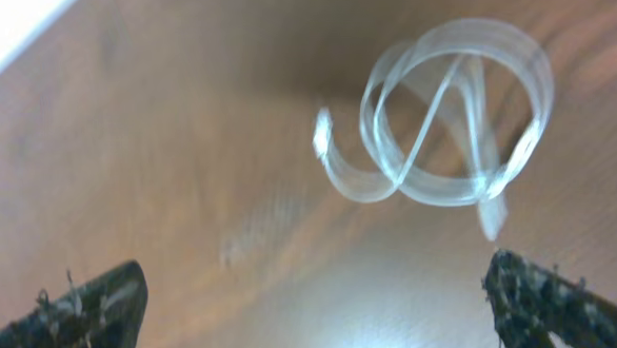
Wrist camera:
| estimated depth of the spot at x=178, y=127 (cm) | 30.1 |
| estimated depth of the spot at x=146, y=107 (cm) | 31.3 |
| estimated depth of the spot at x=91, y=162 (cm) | 32.5 |
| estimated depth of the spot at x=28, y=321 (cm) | 6.5 |
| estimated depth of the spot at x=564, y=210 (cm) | 21.7 |
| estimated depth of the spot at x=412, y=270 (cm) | 23.9 |
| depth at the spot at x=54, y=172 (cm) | 33.6 |
